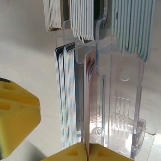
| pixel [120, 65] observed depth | 18 centimetres |
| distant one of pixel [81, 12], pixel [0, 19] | Pixel [0, 19] |
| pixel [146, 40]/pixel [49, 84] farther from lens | Pixel [49, 84] |
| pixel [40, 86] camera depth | 25 centimetres |
